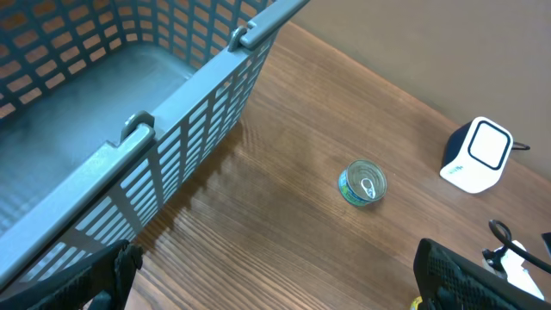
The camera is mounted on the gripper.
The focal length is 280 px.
The physical width of the can at pixel 362,179 comes out to 83 mm.
The can at pixel 362,179 is at a depth of 472 mm.
